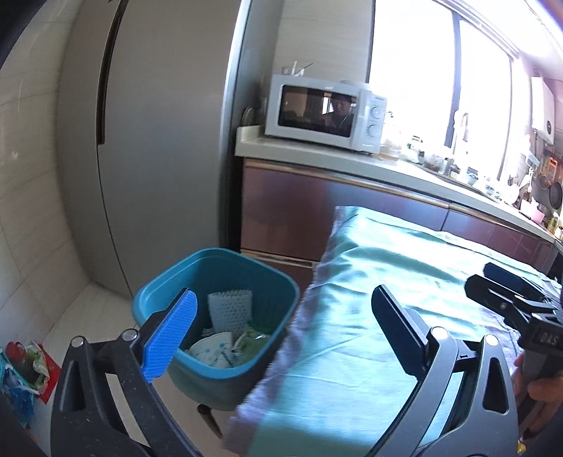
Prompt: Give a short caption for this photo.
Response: Robot gripper in a bright kitchen

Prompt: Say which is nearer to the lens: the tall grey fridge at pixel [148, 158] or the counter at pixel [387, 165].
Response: The tall grey fridge.

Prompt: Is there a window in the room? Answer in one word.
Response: Yes

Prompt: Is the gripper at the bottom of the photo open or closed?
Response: The gripper is open, with its two fingers spread well apart.

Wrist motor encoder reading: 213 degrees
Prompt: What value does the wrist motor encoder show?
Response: The wrist motor encoder shows 213 degrees.

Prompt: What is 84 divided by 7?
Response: It is 12

